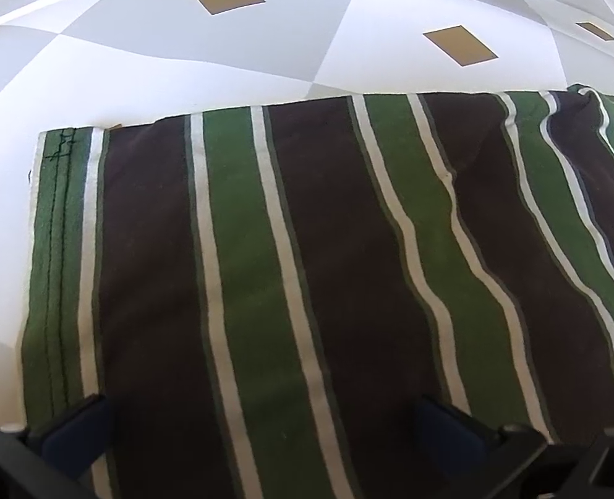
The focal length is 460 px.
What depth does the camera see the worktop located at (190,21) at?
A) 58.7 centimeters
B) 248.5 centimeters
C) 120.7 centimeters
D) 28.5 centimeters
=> D
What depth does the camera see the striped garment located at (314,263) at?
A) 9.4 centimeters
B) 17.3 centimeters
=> B
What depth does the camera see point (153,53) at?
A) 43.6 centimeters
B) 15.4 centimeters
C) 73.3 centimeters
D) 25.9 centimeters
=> D
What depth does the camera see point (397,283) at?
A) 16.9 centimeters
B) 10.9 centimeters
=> A
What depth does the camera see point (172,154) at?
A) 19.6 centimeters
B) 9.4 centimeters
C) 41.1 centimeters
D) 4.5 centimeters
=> A
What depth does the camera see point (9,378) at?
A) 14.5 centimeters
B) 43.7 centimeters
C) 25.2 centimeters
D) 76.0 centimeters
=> A
